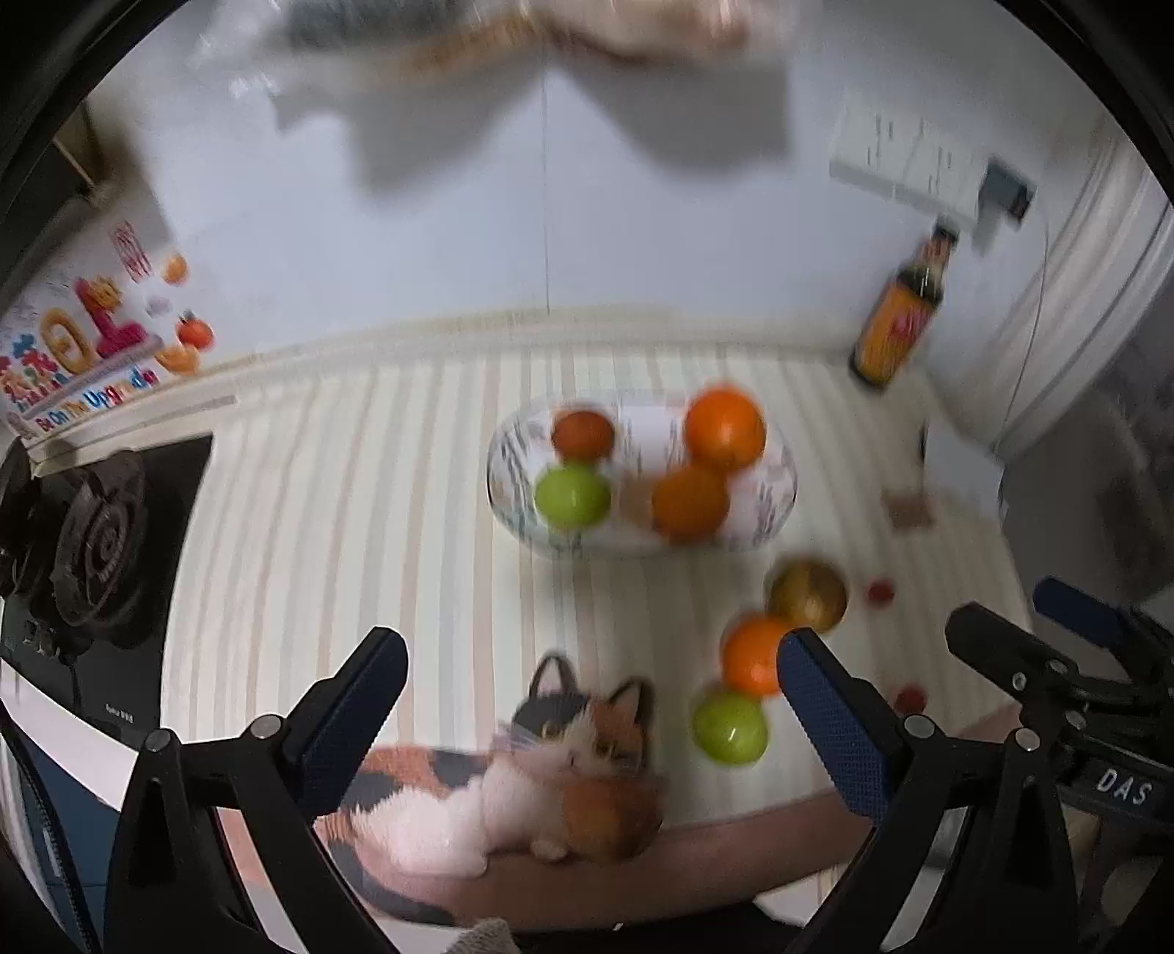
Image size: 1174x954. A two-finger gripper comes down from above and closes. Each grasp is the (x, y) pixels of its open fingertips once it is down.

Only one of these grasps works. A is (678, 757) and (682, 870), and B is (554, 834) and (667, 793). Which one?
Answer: B

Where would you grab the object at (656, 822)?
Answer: [[553, 840], [671, 795]]

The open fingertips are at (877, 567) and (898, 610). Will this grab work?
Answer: No

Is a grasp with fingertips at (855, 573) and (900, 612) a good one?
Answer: Yes

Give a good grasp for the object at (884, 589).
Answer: [[867, 574], [887, 616]]

